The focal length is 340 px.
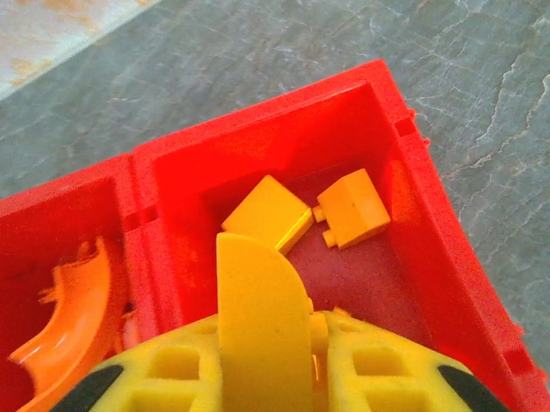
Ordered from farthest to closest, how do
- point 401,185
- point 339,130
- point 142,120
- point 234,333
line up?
point 142,120 → point 339,130 → point 401,185 → point 234,333

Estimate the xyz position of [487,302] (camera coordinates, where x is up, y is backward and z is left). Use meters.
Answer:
(-0.033, -0.111, -0.070)

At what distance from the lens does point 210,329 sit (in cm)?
8.0

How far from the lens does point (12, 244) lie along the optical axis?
0.180 m

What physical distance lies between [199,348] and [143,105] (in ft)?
0.771

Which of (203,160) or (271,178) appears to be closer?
(203,160)

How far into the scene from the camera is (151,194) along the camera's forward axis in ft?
0.476

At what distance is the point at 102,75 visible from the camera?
0.908ft

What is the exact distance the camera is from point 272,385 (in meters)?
0.067

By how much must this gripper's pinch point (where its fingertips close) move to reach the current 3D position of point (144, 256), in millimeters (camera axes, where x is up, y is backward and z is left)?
(13, -45, 56)

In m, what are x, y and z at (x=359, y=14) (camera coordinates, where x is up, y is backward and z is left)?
(0.139, -0.245, -0.060)

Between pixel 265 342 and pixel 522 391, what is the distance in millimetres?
91

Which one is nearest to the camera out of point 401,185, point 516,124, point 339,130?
point 401,185

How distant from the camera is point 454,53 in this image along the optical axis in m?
0.223

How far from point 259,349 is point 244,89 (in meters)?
0.211

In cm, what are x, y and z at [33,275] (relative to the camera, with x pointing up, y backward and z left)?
(-4.5, -20.9, 15.5)

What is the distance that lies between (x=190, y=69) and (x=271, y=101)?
14.3 centimetres

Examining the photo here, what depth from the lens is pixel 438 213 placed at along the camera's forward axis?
12.2 cm

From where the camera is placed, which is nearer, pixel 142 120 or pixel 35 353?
pixel 35 353

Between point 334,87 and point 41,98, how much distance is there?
26.9cm

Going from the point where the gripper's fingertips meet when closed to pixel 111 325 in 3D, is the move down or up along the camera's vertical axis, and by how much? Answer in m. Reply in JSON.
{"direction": "down", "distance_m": 0.026}

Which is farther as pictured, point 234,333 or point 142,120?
point 142,120

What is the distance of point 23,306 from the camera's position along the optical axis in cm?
19.7

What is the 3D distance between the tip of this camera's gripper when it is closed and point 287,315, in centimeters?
2.8

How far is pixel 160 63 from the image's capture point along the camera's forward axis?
0.879 feet

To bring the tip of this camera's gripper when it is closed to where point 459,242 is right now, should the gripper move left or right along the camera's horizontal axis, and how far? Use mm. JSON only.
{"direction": "right", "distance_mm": 64}

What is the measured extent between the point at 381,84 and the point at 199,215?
11.1cm
